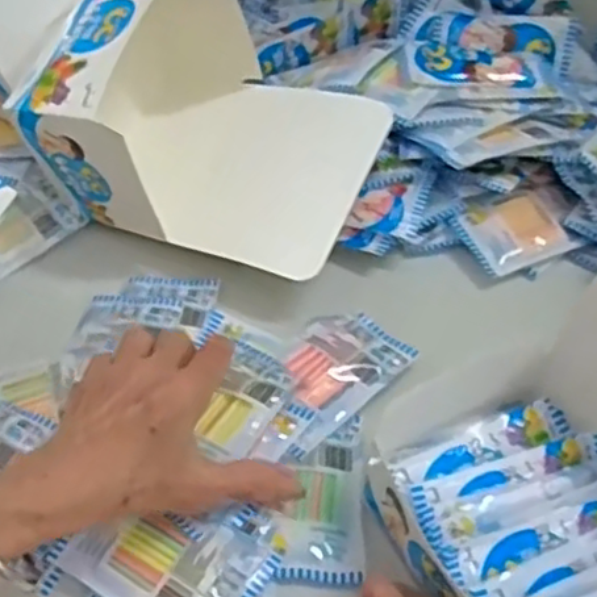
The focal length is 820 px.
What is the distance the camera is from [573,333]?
1.387 feet

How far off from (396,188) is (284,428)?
7.59 inches

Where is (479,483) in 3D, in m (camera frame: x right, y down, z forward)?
(0.088, 0.091, 0.416)

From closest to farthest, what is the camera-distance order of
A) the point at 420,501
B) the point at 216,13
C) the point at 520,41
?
the point at 420,501
the point at 216,13
the point at 520,41

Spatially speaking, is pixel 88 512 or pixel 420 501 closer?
pixel 88 512

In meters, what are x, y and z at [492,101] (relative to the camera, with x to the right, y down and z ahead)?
(0.132, -0.136, 0.583)

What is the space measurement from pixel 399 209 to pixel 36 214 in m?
0.253

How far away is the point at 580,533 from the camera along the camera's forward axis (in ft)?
1.308

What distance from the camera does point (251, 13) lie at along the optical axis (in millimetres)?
675

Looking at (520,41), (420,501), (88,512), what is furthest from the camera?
(520,41)

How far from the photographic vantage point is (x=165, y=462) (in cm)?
38.5

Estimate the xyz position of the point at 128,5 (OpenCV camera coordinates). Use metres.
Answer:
(-0.108, -0.184, 0.509)

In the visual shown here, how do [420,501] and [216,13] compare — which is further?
[216,13]

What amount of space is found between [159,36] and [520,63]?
25.6cm

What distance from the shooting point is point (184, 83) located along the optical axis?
58.9 cm

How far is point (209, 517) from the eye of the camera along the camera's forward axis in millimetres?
420

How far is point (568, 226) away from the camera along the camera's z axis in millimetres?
569

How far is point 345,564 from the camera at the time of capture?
42.6 centimetres

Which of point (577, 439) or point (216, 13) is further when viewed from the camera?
point (216, 13)

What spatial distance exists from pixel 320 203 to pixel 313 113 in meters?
0.075

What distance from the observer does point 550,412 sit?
0.439 metres

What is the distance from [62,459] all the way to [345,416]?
7.03 inches

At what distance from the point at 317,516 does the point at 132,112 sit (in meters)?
0.326
